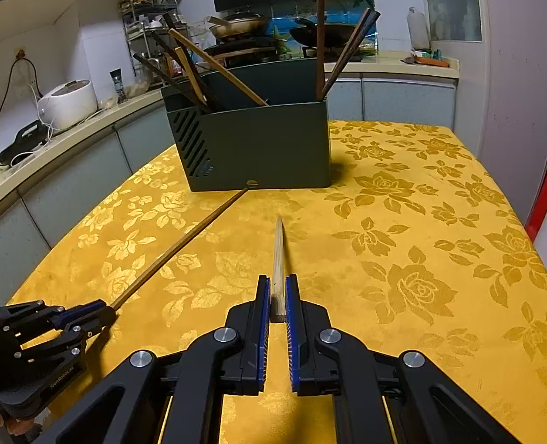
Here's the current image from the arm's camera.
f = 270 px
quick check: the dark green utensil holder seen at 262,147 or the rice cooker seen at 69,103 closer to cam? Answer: dark green utensil holder
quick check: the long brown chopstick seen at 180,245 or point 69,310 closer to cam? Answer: point 69,310
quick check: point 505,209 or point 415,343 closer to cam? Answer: point 415,343
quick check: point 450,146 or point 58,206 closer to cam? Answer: point 450,146
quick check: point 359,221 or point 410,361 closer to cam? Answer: point 410,361
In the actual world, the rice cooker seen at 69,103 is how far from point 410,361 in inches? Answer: 50
